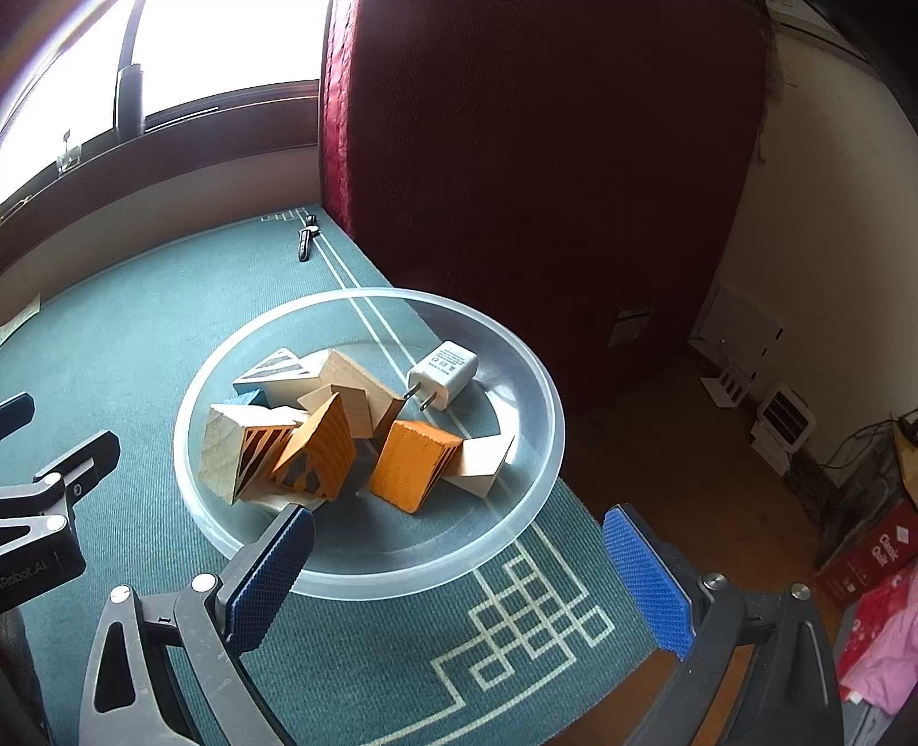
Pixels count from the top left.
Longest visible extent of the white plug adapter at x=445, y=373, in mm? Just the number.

48

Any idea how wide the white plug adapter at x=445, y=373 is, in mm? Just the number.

32

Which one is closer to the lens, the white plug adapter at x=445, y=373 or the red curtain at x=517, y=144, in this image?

white plug adapter

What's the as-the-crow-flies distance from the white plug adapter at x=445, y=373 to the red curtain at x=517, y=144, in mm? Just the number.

488

